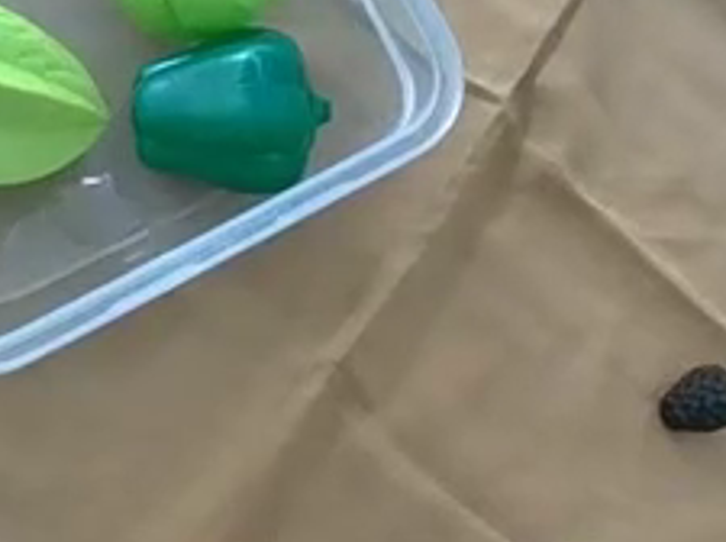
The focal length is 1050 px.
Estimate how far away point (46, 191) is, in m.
0.31
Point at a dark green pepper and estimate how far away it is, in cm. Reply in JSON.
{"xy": [233, 111], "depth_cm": 29.5}
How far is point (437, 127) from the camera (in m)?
0.29
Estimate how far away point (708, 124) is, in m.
0.40
